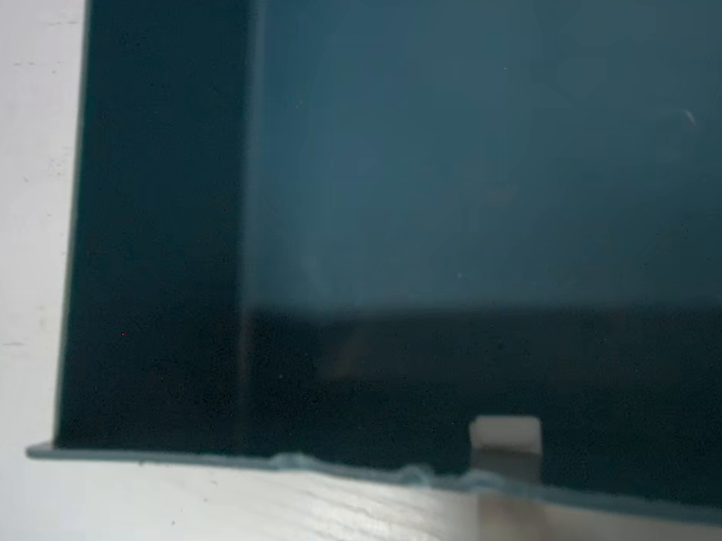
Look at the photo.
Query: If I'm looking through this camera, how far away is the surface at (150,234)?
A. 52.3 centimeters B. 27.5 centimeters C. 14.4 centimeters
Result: C. 14.4 centimeters
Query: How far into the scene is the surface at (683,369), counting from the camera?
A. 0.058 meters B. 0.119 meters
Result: B. 0.119 meters
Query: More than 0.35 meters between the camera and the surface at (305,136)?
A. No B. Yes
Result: A. No
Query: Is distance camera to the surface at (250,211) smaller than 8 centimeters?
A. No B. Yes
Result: A. No
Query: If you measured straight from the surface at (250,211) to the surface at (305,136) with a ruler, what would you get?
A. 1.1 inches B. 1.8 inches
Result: A. 1.1 inches
